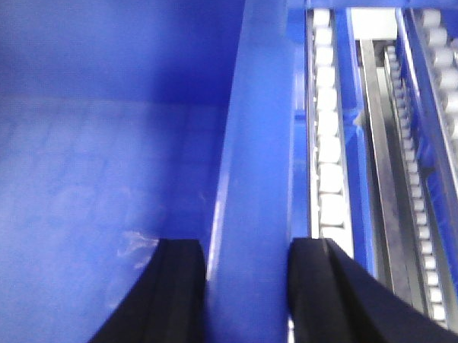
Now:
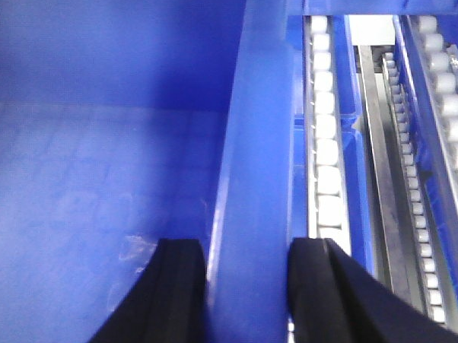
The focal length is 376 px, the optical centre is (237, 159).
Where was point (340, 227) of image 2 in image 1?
[342, 225]
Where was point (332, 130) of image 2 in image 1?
[334, 127]
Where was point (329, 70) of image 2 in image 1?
[331, 65]
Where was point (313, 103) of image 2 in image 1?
[315, 98]
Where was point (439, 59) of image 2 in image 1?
[442, 54]
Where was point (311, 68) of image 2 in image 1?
[313, 63]
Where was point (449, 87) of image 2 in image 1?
[452, 82]
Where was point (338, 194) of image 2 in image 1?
[340, 192]
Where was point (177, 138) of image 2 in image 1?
[174, 136]
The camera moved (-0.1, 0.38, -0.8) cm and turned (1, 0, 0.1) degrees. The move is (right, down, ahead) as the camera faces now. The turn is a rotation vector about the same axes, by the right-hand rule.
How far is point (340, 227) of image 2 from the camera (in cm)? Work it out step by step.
In image 1: (342, 225)
Lens distortion: small
With the camera's turn undone = (342, 225) rotated by (-1, 0, -0.1) degrees = (342, 232)
Disparity in y = 232 − 227 = 5 px, too small to triangulate
Depth by eye ≈ 38.4 cm
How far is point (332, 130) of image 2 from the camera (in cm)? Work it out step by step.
In image 1: (334, 127)
Lens distortion: small
With the camera's turn undone = (334, 127) rotated by (-1, 0, -0.1) degrees = (334, 133)
Disparity in y = 133 − 130 = 3 px, too small to triangulate
Depth by eye ≈ 45.0 cm
